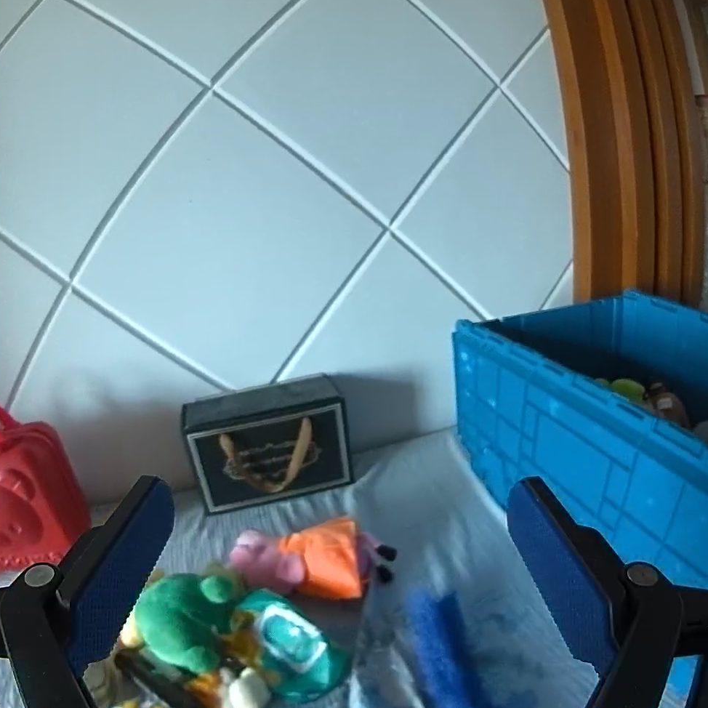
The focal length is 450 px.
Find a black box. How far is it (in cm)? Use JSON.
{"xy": [267, 443], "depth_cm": 73.6}
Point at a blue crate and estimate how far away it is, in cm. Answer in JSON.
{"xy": [671, 501], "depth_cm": 28.3}
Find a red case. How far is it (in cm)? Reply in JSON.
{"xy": [1, 495], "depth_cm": 51.6}
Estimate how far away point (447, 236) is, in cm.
87.0
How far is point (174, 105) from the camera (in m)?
0.653
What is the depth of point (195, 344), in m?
0.788
